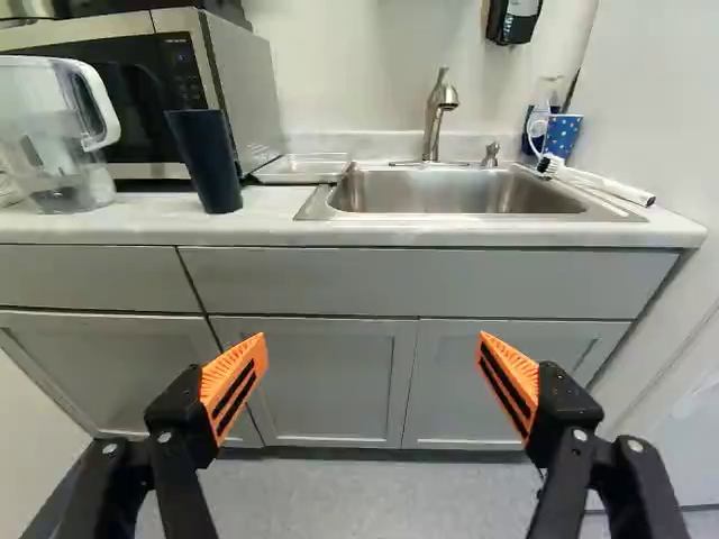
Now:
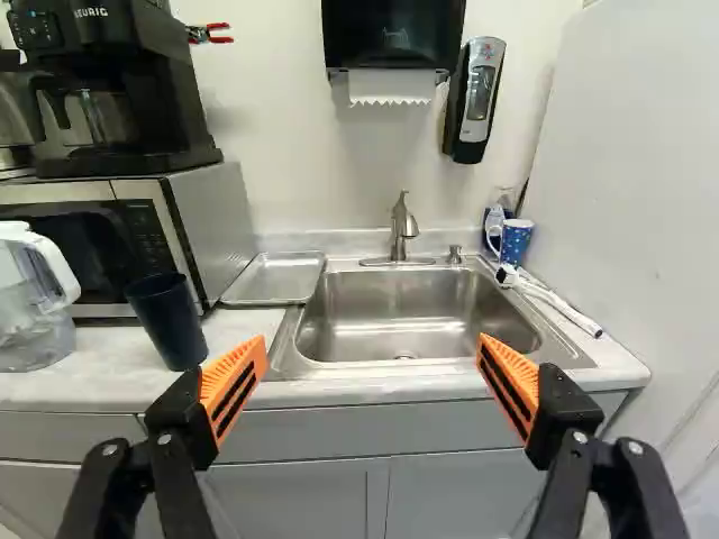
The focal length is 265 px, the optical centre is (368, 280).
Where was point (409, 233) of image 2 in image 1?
[449, 100]
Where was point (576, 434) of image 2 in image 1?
on the gripper
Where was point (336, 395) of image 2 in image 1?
[369, 234]
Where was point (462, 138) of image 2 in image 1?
[510, 11]
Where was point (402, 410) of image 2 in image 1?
[435, 257]
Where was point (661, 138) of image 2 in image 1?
out of view
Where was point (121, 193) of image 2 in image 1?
[161, 25]
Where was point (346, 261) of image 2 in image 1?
[375, 163]
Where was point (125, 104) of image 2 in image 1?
out of view
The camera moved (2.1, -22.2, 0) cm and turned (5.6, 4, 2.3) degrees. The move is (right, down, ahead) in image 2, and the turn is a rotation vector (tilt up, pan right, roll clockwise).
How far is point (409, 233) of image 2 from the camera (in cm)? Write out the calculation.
In image 1: (449, 100)
Lens distortion: small
With the camera's turn undone = (449, 100) rotated by (-5.6, -4, -2.3) degrees = (419, 136)
Shift in y = 136 - 233 = -97 px
Pixels from centre = 136 - 280 = -144 px
Depth = (focal length × move down - pixels from centre × move ahead) / shift = (265 × (-22.2) - (-144) × 0) / (-97) = (-5883 - 0) / (-97) = -5883 / (-97) = 60.6 cm
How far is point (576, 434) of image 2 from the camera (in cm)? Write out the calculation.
In image 1: it moves with the camera, so can't triangulate
Depth ≈ 10.3 cm
